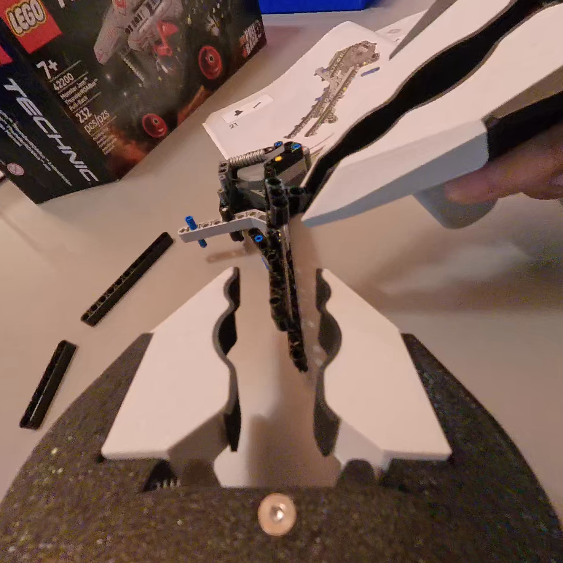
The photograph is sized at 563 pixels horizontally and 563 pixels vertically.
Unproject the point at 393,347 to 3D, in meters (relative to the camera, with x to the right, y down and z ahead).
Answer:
(0.033, 0.020, 0.089)

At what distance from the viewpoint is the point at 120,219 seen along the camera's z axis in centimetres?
27.3

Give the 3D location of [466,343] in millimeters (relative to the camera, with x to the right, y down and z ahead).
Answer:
(96, 33, 158)

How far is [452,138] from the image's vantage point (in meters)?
0.094

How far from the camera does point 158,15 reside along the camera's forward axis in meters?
0.287

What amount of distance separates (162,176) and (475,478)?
31.3cm

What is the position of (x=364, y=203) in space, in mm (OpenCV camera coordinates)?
(30, -27, 113)

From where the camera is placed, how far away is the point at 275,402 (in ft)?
0.524

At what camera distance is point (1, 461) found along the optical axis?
17.0 cm

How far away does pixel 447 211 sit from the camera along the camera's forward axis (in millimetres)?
126

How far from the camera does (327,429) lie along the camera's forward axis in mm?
71

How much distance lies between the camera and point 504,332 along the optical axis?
15.7 cm

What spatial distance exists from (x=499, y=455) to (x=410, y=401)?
0.019 m

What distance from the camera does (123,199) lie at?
28.9 centimetres

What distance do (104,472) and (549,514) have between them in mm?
81
